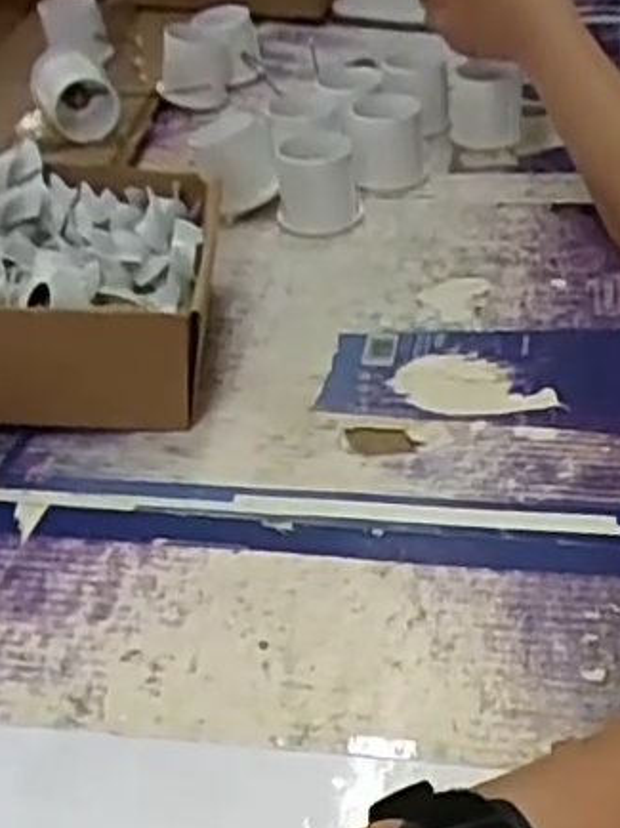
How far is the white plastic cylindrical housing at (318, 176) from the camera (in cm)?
72.0
